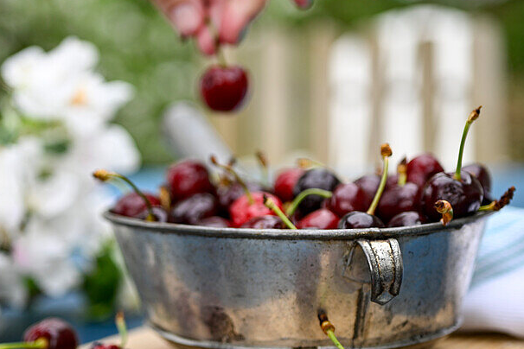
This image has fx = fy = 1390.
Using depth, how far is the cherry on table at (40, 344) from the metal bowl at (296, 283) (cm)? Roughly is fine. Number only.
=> 14
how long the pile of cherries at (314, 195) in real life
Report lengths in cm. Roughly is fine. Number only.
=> 17
